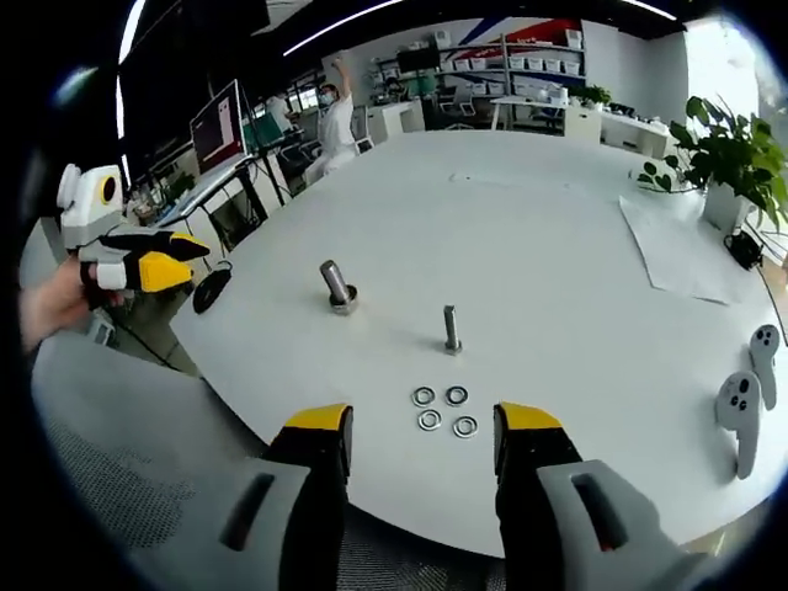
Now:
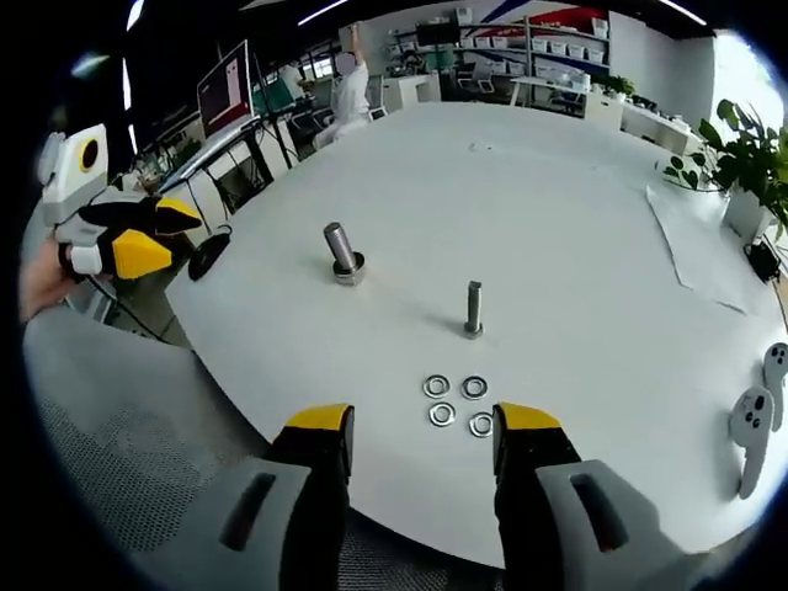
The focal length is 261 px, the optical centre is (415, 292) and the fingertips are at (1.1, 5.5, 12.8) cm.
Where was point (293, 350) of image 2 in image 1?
[296, 373]
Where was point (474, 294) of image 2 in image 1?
[449, 316]
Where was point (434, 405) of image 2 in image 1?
[422, 413]
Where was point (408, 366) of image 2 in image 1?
[397, 382]
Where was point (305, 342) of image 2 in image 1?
[307, 367]
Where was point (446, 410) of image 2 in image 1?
[433, 416]
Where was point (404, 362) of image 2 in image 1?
[394, 379]
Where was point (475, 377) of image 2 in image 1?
[457, 387]
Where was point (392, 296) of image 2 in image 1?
[382, 322]
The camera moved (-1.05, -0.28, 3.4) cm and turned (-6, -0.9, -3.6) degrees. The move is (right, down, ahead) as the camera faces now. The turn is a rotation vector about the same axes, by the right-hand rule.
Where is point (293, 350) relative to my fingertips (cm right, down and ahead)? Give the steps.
In image 1: (296, 373)
Lens distortion: too large to triangulate
Estimated depth ≈ 23.0 cm
Right of the camera ≈ -11.8 cm
Down from the camera ≈ 5.6 cm
Offset = (right, down, depth) − fingertips = (-11.8, 5.6, 23.0) − (1.1, 5.5, 12.8) = (-12.9, 0.1, 10.2) cm
Between the fingers? no
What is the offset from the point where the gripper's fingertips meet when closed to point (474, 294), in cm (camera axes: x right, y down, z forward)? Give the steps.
In image 1: (449, 316)
Lens distortion: small
With the camera's turn undone = (449, 316) rotated by (6, 0.9, 3.6) degrees = (452, 291)
Shift in x = 452 − 474 = -22 px
Pixels from centre = 452 − 415 = 37 px
Depth = (focal length × move right − pixels from centre × move ahead) ÷ shift = (261 × (-1.05) − 37 × 3.4) ÷ (-22) = (-274.05 − 125.8) ÷ (-22) = -399.85 ÷ (-22) = 18.2 cm
Right of the camera = (x − centre x) × depth ÷ focal length = (474 − 415) × 18.2 ÷ 261 = 4.1 cm
Down from the camera = (y − centre y) × depth ÷ focal length = (294 − 292) × 18.2 ÷ 261 = 0.1 cm
Offset = (right, down, depth) − fingertips = (4.1, 0.1, 18.2) − (1.1, 5.5, 12.8) = (3.0, -5.4, 5.4) cm
Between the fingers? no
